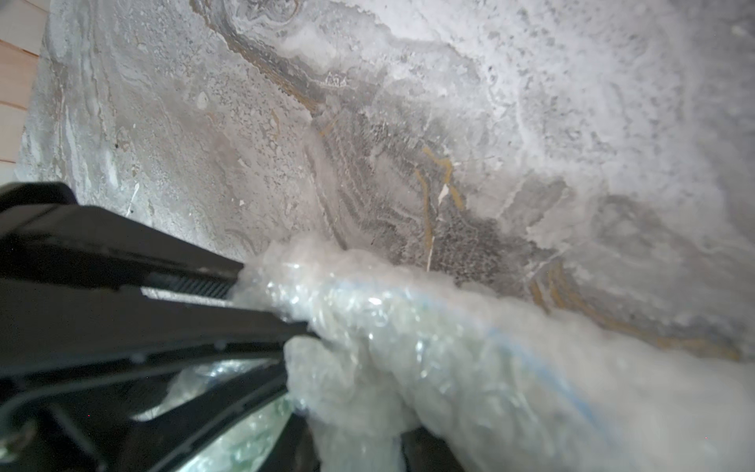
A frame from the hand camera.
**Question:** Estimate the left/right move needed to align the gripper with the bubble wrap at (405, 382).
**Answer:** Right: 1.1 cm.

**Question:** Should the gripper go up or down in the onboard camera view so it's aimed squarely at the bubble wrap at (405, 382)?
[1] up
[2] down
**Answer:** [1] up

